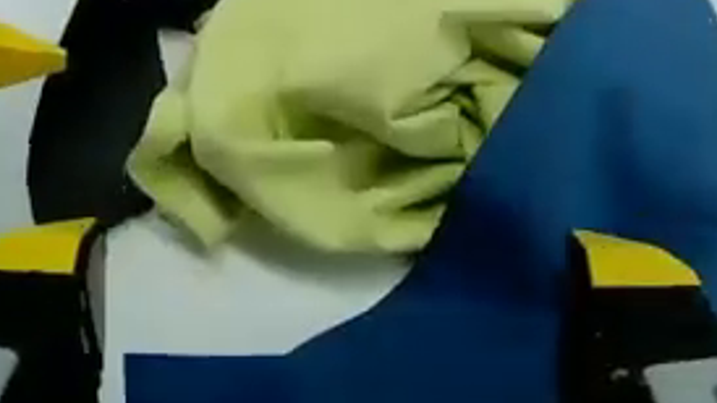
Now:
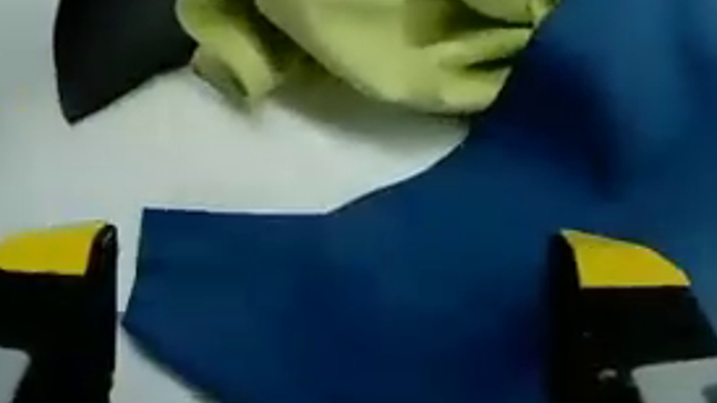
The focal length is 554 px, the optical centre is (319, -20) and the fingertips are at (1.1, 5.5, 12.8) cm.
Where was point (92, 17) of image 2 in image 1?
[60, 159]
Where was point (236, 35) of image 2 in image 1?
[187, 187]
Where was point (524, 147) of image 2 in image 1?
[462, 286]
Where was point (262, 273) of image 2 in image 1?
out of view
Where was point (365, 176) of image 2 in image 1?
[317, 317]
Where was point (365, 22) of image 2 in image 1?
[300, 173]
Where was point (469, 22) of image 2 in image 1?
[400, 162]
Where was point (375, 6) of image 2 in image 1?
[306, 158]
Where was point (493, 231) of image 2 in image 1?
[441, 359]
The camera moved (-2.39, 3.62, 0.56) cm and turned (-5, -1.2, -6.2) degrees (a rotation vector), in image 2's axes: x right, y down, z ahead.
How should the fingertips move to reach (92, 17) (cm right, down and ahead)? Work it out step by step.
Match in image 1: (60, 159)
Lens distortion: too large to triangulate
Estimated depth: about 24.1 cm
Right of the camera: about -10.5 cm
Down from the camera: about 1.7 cm
Offset = (right, down, depth) - fingertips = (-10.5, 1.7, 24.1) - (1.1, 5.5, 12.8) = (-11.6, -3.8, 11.3) cm
Is that point where the fingertips would close? no
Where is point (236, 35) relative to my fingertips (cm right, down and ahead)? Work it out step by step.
Match in image 1: (187, 187)
Lens distortion: too large to triangulate
Estimated depth: about 19.7 cm
Right of the camera = (x - centre x) * depth / focal length = (236 - 319) * 19.7 / 554 = -3.0 cm
Down from the camera = (y - centre y) * depth / focal length = (35 - (-20)) * 19.7 / 554 = 2.0 cm
Offset = (right, down, depth) - fingertips = (-3.0, 2.0, 19.7) - (1.1, 5.5, 12.8) = (-4.1, -3.5, 6.9) cm
Is that point where the fingertips would close? no
